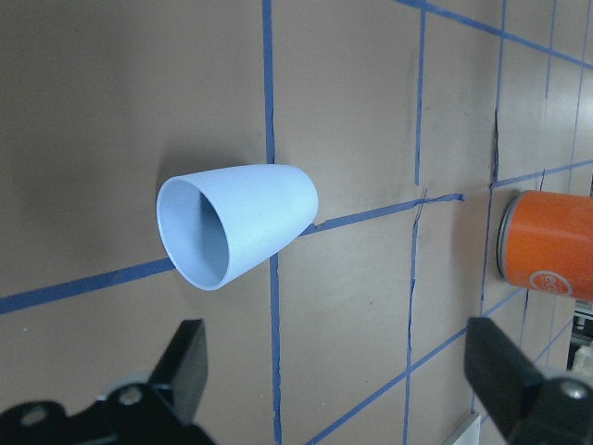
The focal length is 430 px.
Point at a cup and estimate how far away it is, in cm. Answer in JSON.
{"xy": [225, 218], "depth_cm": 26.2}
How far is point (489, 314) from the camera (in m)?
0.770
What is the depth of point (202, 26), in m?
0.321
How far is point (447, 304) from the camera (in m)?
0.653
